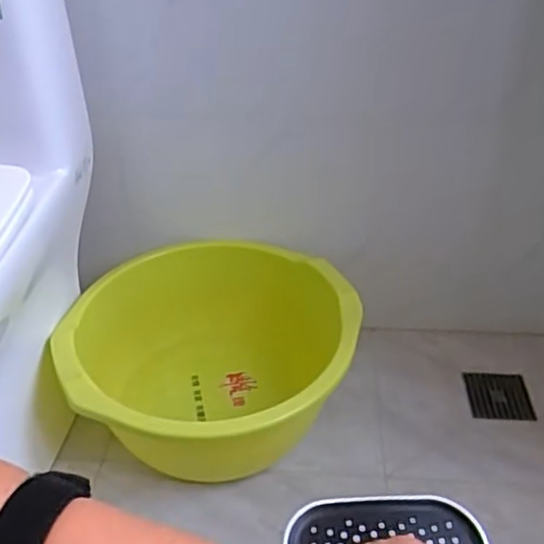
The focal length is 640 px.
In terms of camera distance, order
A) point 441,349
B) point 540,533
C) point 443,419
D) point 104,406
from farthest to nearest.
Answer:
point 441,349, point 443,419, point 540,533, point 104,406

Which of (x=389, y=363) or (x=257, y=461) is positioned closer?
(x=257, y=461)

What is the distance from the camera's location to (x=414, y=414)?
3.218ft

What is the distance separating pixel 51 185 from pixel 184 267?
32.1 cm

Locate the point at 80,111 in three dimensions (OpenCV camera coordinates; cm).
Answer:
(-24.7, -20.7, 81.3)

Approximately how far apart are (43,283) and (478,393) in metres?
0.687

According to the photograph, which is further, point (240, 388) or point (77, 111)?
point (240, 388)

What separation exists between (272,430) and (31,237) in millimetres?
357

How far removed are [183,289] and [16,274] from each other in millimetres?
386

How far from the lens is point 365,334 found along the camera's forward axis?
1147mm

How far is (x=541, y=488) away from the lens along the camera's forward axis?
2.902 ft

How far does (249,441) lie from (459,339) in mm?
536

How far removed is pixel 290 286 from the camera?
1.041 meters

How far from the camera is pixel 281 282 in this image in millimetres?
1042

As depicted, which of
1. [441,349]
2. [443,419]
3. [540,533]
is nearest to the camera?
[540,533]

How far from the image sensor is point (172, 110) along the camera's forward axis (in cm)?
113.5

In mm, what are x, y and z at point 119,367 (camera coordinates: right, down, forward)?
(-255, 160, 1064)

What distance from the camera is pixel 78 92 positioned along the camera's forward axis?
0.804 m

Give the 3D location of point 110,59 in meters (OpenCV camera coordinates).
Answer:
(-0.286, -0.374, 1.112)

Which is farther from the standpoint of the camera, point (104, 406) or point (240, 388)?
point (240, 388)

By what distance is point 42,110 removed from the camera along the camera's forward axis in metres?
0.793

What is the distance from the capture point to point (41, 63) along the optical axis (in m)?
0.758

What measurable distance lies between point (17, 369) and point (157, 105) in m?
0.568
